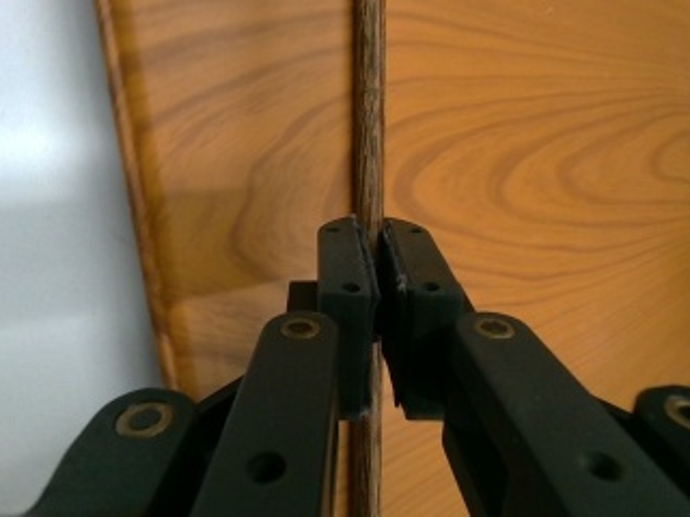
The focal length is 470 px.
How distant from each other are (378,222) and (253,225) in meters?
0.032

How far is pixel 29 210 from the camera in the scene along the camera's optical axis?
96 millimetres

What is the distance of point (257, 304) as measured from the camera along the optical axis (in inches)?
4.74

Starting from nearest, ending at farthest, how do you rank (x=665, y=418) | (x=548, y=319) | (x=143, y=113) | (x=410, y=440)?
1. (x=665, y=418)
2. (x=143, y=113)
3. (x=410, y=440)
4. (x=548, y=319)

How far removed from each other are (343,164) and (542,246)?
10.4 cm

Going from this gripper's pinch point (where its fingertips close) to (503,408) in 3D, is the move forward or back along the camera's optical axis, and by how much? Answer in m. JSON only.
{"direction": "back", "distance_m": 0.054}

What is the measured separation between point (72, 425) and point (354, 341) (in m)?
0.068

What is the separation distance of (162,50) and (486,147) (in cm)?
11.4

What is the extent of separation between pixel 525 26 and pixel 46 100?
0.557ft

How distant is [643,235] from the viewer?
0.254m

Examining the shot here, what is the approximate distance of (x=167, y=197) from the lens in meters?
0.108

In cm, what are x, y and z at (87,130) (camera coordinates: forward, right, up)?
(10.2, -5.7, 2.8)

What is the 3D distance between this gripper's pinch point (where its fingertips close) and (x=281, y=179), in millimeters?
37

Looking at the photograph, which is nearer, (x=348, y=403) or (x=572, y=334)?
(x=348, y=403)

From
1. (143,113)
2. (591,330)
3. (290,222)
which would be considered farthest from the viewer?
(591,330)

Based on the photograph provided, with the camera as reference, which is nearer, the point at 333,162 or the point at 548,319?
the point at 333,162

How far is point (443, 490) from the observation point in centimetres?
16.4

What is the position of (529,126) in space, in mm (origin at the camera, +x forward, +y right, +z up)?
(187, 74, 53)

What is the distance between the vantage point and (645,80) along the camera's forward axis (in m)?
0.250

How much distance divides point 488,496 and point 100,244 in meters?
0.092

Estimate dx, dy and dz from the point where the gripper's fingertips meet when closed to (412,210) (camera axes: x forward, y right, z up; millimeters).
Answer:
(39, 13, 18)

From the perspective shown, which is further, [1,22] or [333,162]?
[333,162]

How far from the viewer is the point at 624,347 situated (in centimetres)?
24.4

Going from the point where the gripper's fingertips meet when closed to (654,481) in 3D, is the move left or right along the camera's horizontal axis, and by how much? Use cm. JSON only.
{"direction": "right", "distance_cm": 2.3}

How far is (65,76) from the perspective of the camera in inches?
3.91

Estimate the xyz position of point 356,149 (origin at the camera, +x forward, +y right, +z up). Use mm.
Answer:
(138, 3, 32)

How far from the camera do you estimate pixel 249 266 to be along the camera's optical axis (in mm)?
119
